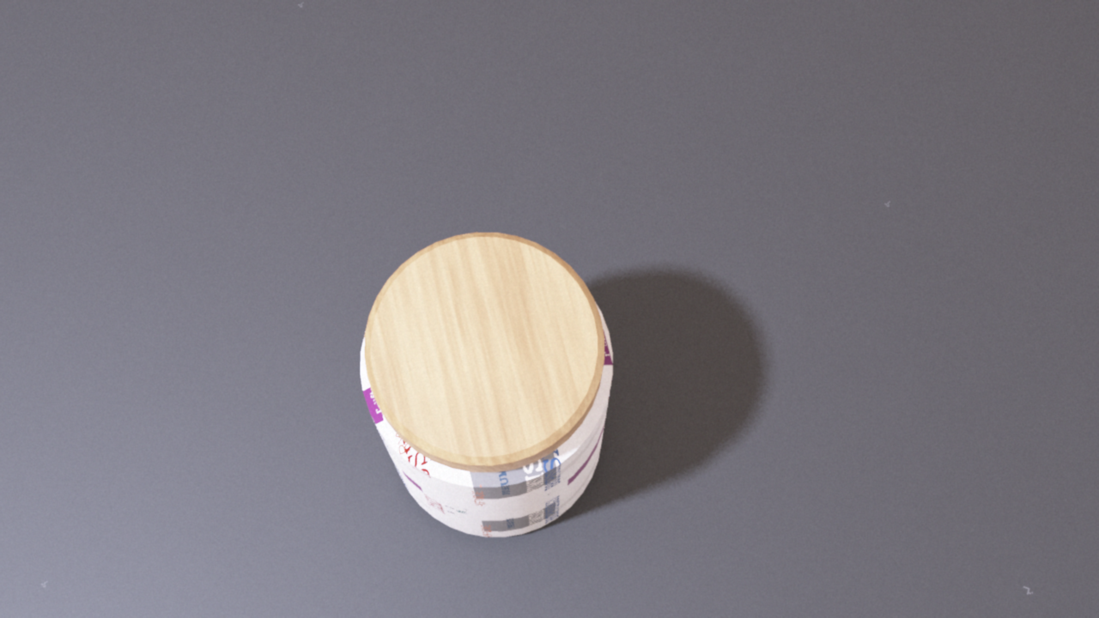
depth of the spot at pixel 864,469
(Unit: millimetres)
About 577 mm
How far does the jar at 488,381 lie from the point of view of this shot? (Unit: millimetres)
About 456 mm
Calculate the distance from the spot at pixel 479,242 to the jar at 488,381. (Unit: millimetres)
About 40 mm
Work out how much farther the spot at pixel 52,303 lies from the camera than the spot at pixel 479,242 does. (Unit: millimetres)
About 126 mm
Tell me the distance between the camera and the spot at pixel 462,318. (Unit: millimetres)
About 460 mm
Report the depth value at the spot at pixel 441,457. (Unit: millimetres)
About 452 mm
What's the z-distance of the spot at pixel 549,518 from the camera? (Unit: millimetres)
About 558 mm
how about the spot at pixel 621,189, is it farther than 400 mm from the camera
Yes
